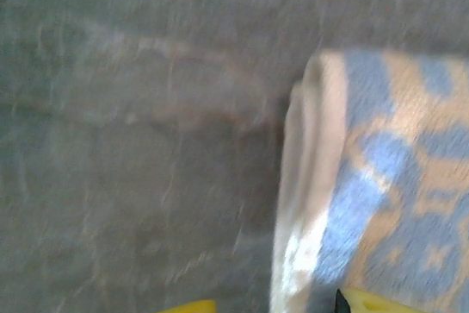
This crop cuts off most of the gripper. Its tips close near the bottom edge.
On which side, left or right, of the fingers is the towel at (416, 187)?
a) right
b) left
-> a) right
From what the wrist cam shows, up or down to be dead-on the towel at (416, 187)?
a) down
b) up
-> b) up
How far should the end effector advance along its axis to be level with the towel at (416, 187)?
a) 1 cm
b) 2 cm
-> b) 2 cm
